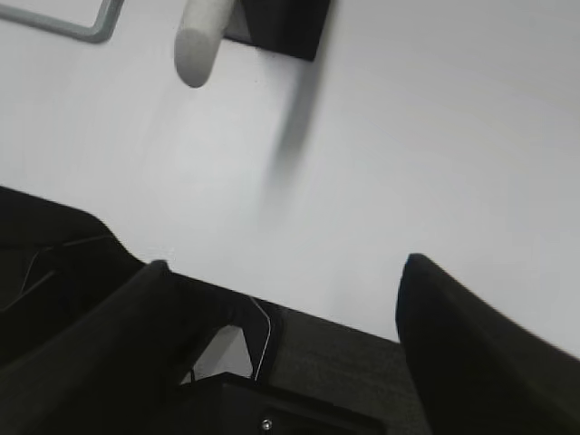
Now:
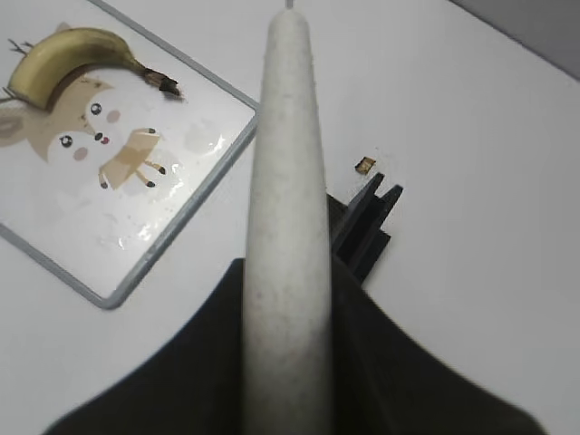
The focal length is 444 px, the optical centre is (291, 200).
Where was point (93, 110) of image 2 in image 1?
out of view
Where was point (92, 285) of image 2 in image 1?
[72, 18]
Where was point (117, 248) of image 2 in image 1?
out of view
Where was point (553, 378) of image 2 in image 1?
out of view
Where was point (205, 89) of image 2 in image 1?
out of view
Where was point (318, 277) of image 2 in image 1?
moved
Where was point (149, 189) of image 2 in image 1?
out of view
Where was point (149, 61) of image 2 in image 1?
out of view
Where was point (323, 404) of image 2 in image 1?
moved
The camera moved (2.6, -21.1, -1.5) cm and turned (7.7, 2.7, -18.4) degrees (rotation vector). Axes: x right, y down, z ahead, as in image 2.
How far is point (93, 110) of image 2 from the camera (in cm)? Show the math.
Same point in image 1: out of view, so can't triangulate
Depth by eye ≈ 40.0 cm
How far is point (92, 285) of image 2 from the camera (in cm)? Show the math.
Same point in image 1: (72, 18)
Lens distortion: small
With the camera's turn undone = (72, 18) rotated by (-7.7, -2.7, 18.4) degrees = (116, 21)
Parallax in y = 21 - 285 = -264 px
Pixels from centre = 21 - 200 = -179 px
Depth = (focal length * move down - pixels from centre * move ahead) / parallax = (444 * (-21.1) - (-179) * (-1.5)) / (-264) = (-9368.4 - 268.5) / (-264) = -9636.9 / (-264) = 36.5 cm
